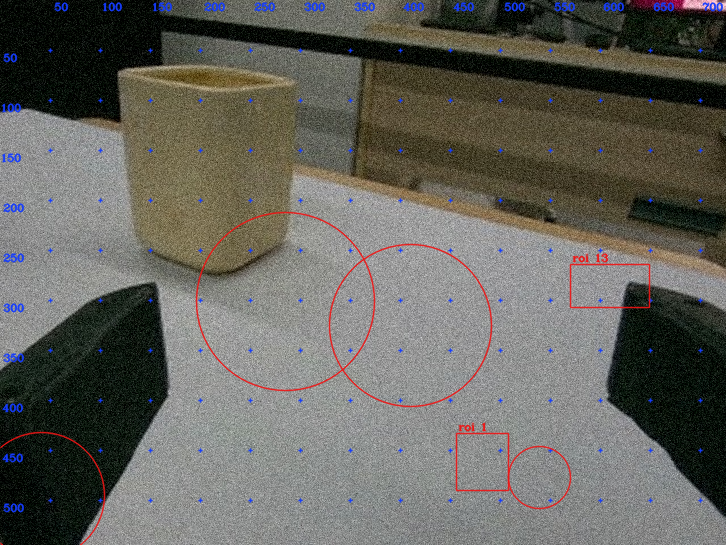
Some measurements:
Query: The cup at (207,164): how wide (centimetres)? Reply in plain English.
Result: About 9.9 cm across.
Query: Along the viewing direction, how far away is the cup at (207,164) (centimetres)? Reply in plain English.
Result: About 25.8 cm.
